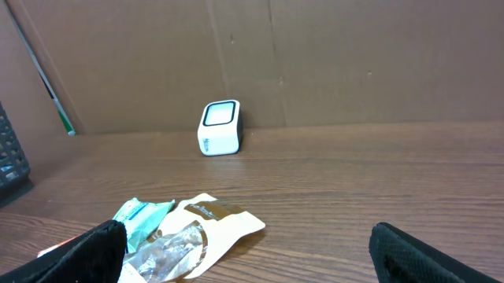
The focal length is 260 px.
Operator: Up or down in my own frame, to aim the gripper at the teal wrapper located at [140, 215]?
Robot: down
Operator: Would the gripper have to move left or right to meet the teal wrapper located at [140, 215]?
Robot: left
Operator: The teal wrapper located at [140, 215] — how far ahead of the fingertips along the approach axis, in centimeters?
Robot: approximately 22.1 cm
